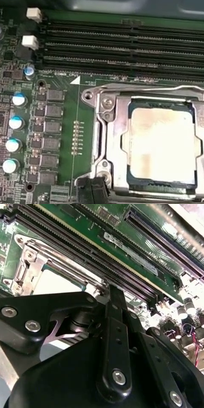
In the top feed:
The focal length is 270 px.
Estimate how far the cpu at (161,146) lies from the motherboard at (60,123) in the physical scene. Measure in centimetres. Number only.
6.4

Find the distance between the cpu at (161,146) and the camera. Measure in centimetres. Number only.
16.6

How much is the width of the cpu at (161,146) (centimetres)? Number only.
4.5

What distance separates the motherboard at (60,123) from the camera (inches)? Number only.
6.9

